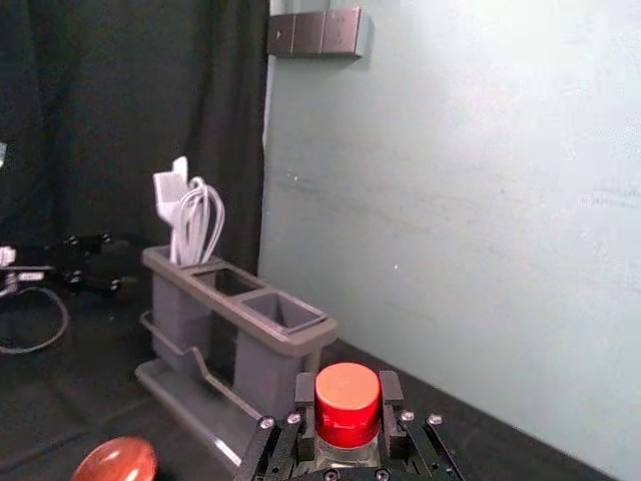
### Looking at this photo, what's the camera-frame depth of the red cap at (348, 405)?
Looks like 13.9 cm.

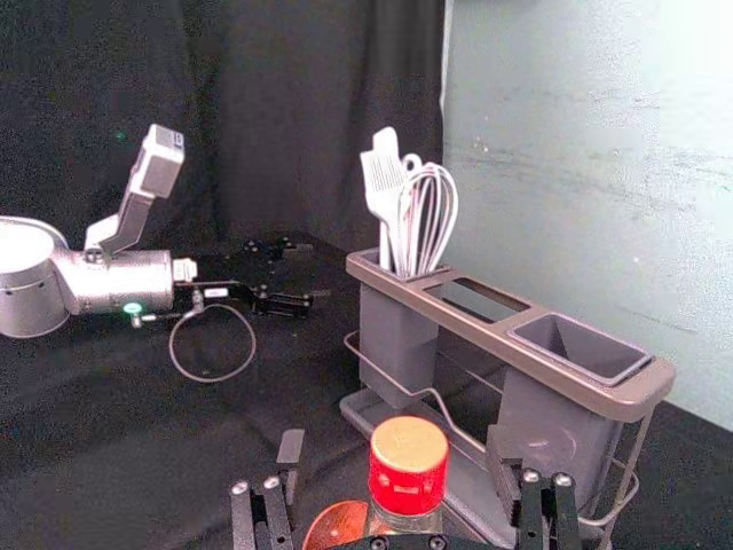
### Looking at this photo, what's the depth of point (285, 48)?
Looks like 80.6 cm.

